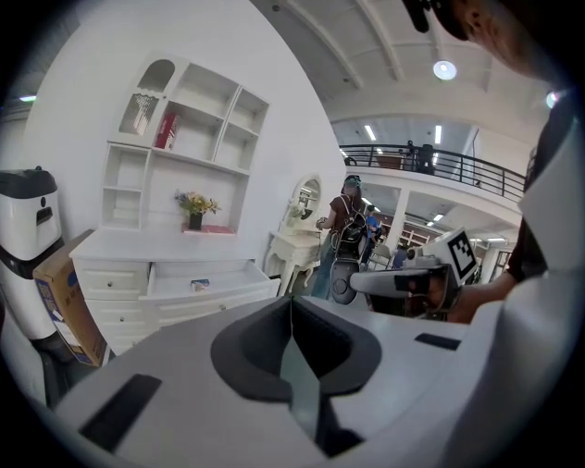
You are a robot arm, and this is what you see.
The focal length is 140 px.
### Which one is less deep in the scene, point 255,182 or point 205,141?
point 205,141

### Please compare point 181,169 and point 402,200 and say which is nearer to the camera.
point 181,169

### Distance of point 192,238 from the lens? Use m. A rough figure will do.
about 0.8 metres

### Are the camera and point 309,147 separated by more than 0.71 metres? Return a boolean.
true

